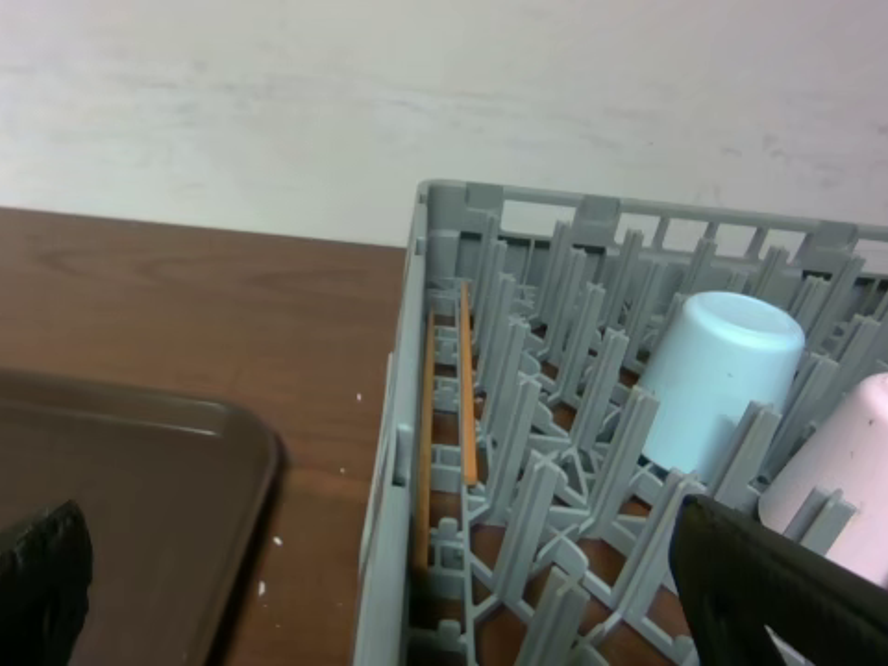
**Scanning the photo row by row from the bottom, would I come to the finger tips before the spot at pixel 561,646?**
no

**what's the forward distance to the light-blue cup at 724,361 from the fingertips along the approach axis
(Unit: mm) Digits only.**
187

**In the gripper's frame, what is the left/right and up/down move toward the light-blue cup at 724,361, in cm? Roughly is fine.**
17 right, 6 down

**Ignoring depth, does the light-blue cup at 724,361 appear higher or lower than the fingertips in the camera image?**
higher

